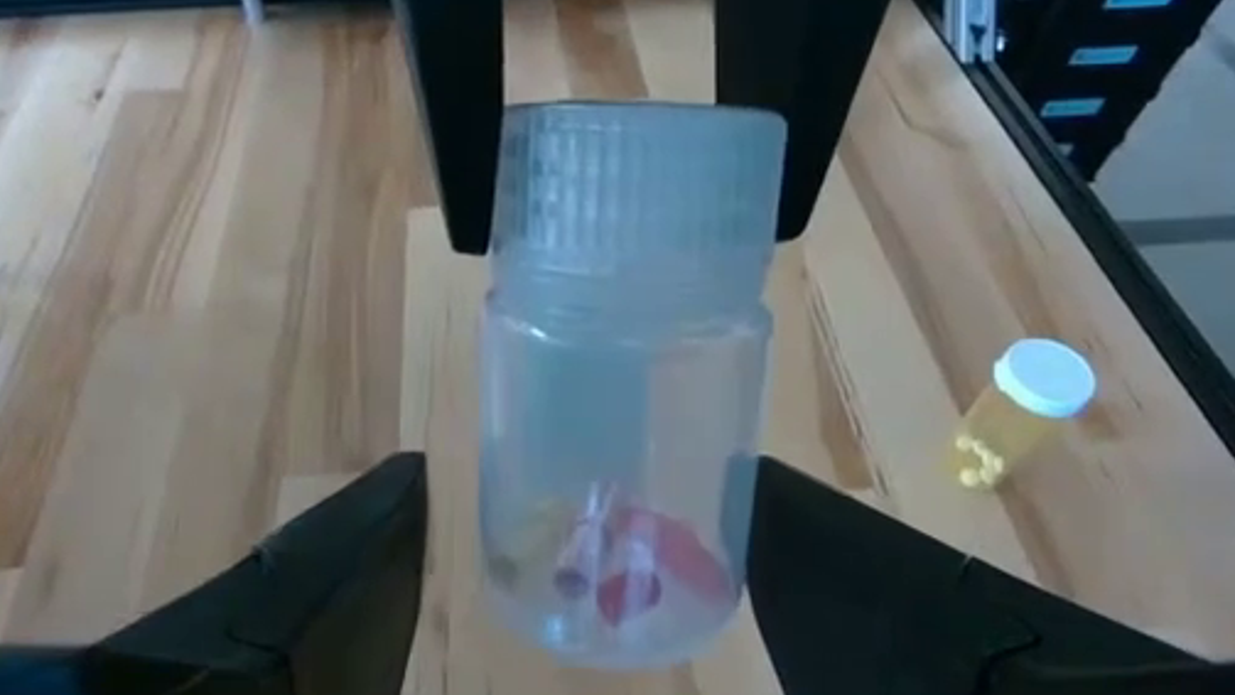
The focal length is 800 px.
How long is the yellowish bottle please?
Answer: 59 mm
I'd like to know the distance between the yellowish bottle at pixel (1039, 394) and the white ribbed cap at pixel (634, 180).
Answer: 222 mm
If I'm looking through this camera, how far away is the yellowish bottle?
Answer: 246 mm
